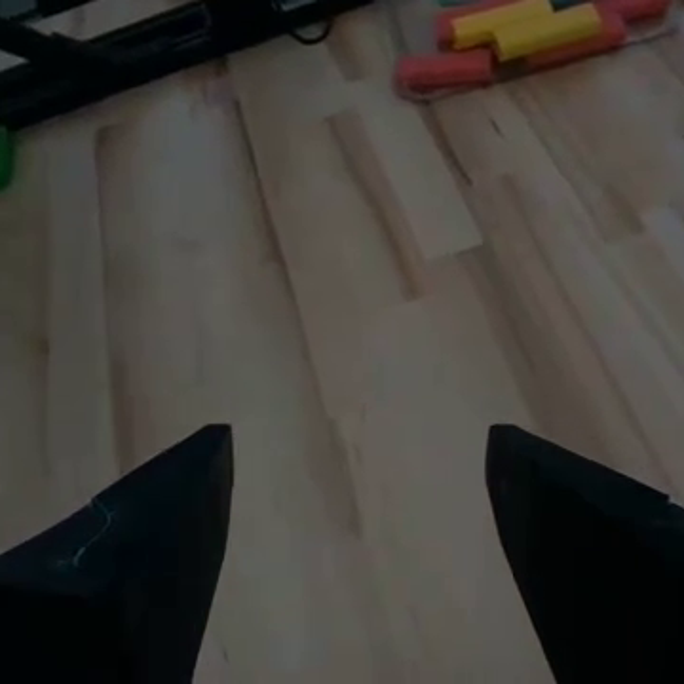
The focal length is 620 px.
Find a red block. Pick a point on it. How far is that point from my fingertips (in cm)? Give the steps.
Where the fingertips would meet: pixel (365, 451), depth ≈ 10.9 cm
Red block: pixel (449, 69), depth ≈ 49.1 cm
Forward = object depth - fingertip depth = 49.1 - 10.9 = 38.2 cm
Right of the fingertips ≈ 10.4 cm
Down from the fingertips ≈ -23.8 cm
Total distance = √(forward² + right² + down²) = √(38.2² + 10.4² + (-23.8)²) = 46.2 cm
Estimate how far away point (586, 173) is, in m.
0.432
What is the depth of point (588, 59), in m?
0.487
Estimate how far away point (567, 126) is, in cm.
45.7
